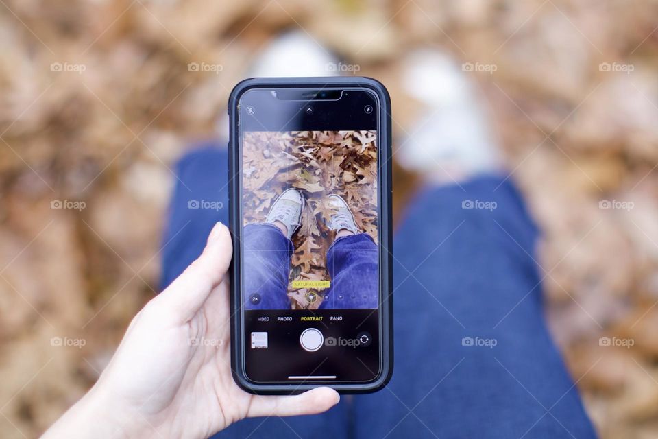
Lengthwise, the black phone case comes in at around 15.8cm.
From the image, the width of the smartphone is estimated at 8.0cm.
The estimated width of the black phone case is 8.1cm.
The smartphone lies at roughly 35.5cm from the camera.
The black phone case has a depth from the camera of 35.7cm.
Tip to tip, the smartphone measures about 15.6cm.
